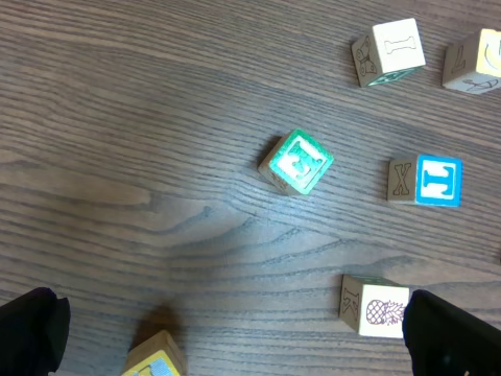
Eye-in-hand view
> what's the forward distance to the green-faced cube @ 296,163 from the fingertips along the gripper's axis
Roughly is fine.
12 cm.
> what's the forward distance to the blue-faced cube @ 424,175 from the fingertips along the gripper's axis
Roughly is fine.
12 cm.
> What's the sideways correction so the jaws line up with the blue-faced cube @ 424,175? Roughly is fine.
12 cm to the right.
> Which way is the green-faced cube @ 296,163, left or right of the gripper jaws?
Right.
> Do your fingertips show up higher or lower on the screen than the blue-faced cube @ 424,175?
Lower.
